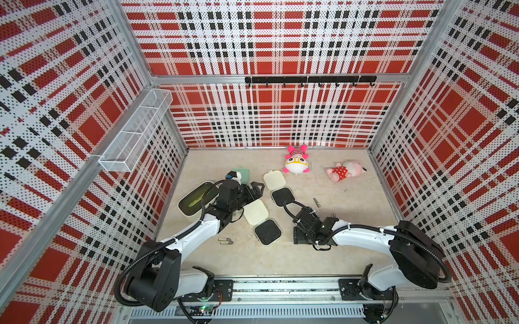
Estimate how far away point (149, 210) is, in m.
0.925
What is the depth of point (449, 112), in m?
0.738
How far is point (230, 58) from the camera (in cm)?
85.7
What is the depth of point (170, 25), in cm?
76.2
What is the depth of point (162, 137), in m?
1.038
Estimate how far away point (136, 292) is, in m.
0.421
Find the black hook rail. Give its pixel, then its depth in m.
(266, 80), 0.893 m
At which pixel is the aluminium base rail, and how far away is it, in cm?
(237, 300), 73.2 cm
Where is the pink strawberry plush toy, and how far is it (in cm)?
(339, 173), 103.1 cm
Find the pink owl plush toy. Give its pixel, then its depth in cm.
(296, 162), 106.8 cm
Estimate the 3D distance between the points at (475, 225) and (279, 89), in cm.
91.8
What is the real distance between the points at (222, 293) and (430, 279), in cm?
65.4
